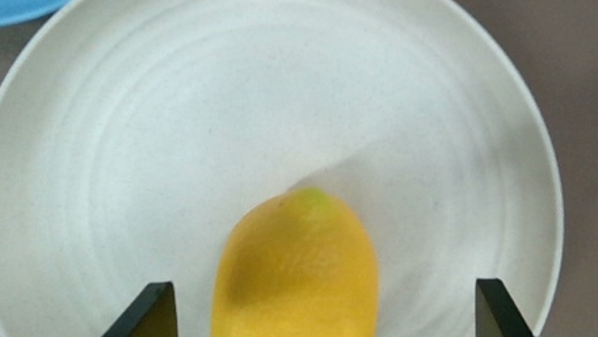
The end effector points straight at the plate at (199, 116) after shifting 5.1 centimetres to the left and 5.1 centimetres up.
The planar move that aligns the end effector with the lemon is 0.9 centimetres to the left and 0.3 centimetres down.
The plate lies ahead of the gripper tips, along the gripper axis, by 4.0 centimetres.
